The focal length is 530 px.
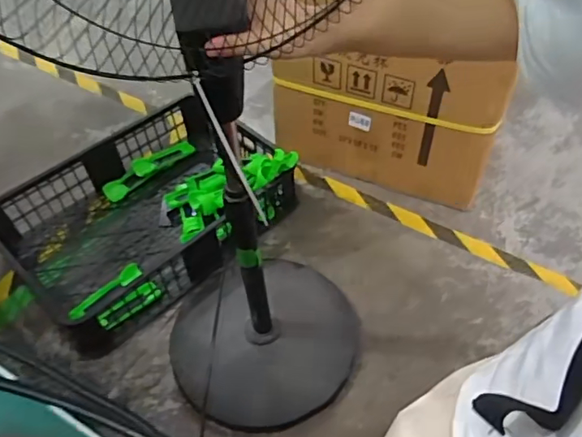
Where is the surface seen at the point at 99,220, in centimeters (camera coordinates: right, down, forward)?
(-45.7, 0.5, 128.9)

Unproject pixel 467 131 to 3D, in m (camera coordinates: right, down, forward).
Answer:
(0.371, -0.182, 1.087)

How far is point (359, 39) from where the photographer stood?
44.9 cm

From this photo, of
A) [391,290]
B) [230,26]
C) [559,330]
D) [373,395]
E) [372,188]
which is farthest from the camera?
[372,188]

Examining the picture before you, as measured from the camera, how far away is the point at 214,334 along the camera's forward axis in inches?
40.20

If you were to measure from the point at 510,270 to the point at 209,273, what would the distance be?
67.6cm

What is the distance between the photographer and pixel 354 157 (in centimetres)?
127.6

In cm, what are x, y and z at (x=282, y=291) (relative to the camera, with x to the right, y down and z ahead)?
(-1.6, 15.0, 108.7)

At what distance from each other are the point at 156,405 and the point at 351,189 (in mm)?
664

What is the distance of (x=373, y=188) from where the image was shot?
4.281ft

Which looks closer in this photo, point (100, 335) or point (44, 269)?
point (100, 335)

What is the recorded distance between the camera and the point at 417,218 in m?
1.245

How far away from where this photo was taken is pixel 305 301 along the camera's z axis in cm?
108.1

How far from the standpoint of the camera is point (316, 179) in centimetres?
135.4

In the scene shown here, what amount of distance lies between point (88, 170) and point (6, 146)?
0.352 meters

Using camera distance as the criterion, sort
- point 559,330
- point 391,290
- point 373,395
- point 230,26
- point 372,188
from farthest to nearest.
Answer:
point 372,188, point 391,290, point 373,395, point 230,26, point 559,330

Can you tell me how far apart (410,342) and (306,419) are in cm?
25.7

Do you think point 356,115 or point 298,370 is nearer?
point 298,370

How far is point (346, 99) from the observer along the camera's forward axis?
3.819ft

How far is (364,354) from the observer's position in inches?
40.83

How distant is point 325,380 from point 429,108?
59.2 cm

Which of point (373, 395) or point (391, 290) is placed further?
point (391, 290)

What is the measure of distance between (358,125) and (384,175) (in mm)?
152
